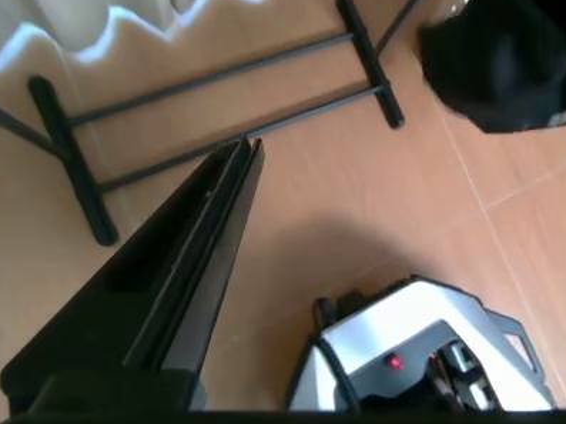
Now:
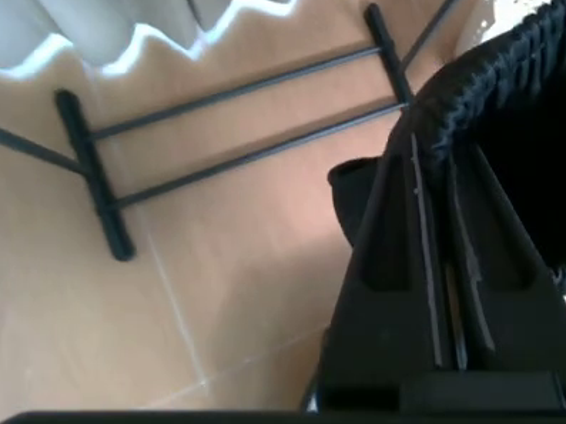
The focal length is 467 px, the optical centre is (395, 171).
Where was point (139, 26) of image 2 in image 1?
[113, 9]
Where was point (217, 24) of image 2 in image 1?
[192, 8]
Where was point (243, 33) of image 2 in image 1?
[217, 17]
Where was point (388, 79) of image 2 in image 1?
[362, 64]
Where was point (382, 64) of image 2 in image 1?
[356, 51]
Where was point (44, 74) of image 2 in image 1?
[17, 64]
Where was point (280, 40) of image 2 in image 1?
[254, 25]
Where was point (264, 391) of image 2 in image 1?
[254, 366]
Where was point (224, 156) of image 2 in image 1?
[205, 140]
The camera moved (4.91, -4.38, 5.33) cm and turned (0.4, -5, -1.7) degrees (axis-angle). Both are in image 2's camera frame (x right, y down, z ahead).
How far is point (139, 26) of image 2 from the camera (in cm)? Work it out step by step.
Match in image 1: (113, 9)
Lens distortion: small
Without the rotation = (113, 9) rotated by (-0.4, 5, 1.7) degrees = (171, 13)
Parallax in x = 171 − 139 = 32 px
Pixels from centre = 171 − 395 = -224 px
Depth = (focal length × move right − pixels from centre × move ahead) ÷ parallax = (467 × 4.91 − (-224) × 5.33) ÷ 32 = (2292.97 − (-1193.92)) ÷ 32 = 3486.89 ÷ 32 = 109.0 cm
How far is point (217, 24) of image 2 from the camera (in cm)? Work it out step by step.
Match in image 1: (192, 8)
Lens distortion: small
Without the rotation = (192, 8) rotated by (-0.4, 5, 1.7) degrees = (244, 12)
Parallax in x = 244 − 217 = 27 px
Pixels from centre = 244 − 395 = -151 px
Depth = (focal length × move right − pixels from centre × move ahead) ÷ parallax = (467 × 4.91 − (-151) × 5.33) ÷ 27 = (2292.97 − (-804.83)) ÷ 27 = 3097.8 ÷ 27 = 114.7 cm
